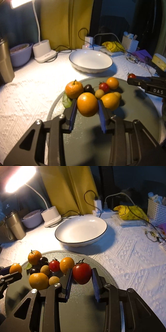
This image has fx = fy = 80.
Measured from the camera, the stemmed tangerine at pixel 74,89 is 16.9 centimeters away.
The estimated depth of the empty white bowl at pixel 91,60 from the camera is 33.4 centimeters.
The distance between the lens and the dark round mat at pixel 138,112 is 16.2 centimeters.
